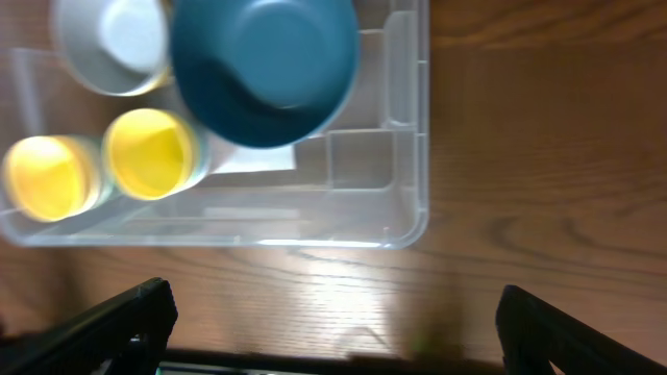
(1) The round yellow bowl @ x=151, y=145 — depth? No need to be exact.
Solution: 0.29 meters
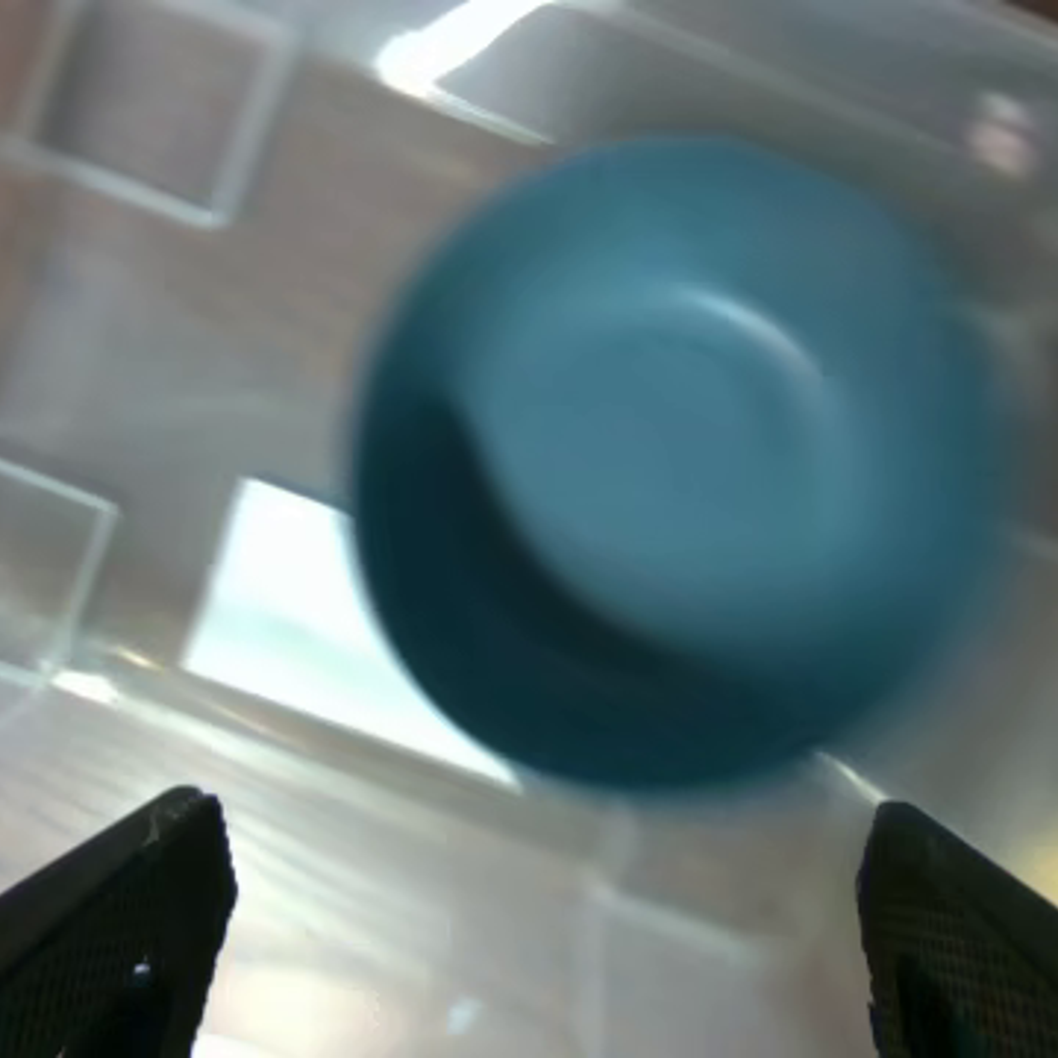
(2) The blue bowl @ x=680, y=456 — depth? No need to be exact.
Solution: 0.30 meters
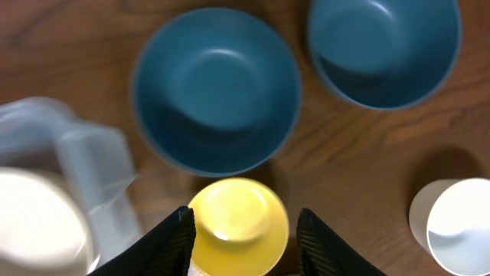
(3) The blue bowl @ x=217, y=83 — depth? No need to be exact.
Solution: 0.32 meters
